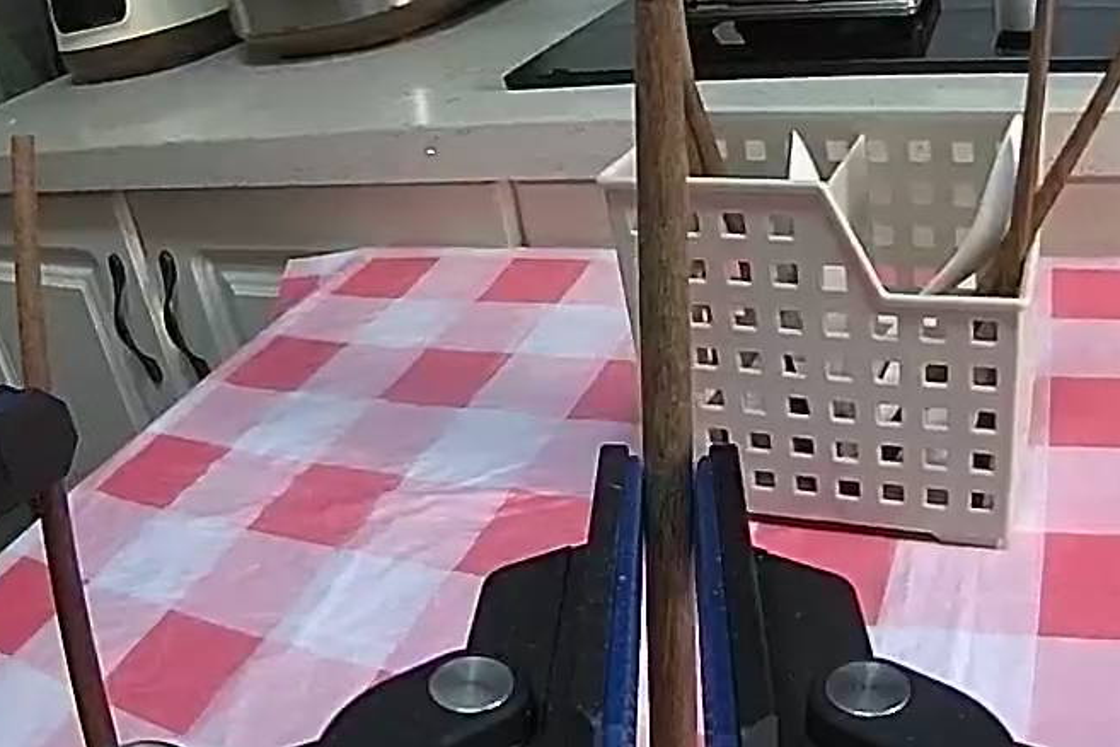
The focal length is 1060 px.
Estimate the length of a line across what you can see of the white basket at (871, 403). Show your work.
Actual span ≈ 15.4 cm
Opposite edges: (860, 127), (860, 526)
Span in pixels = 526 - 127 = 399 px
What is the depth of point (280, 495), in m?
0.47
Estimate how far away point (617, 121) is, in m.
0.63
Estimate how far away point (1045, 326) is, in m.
0.52
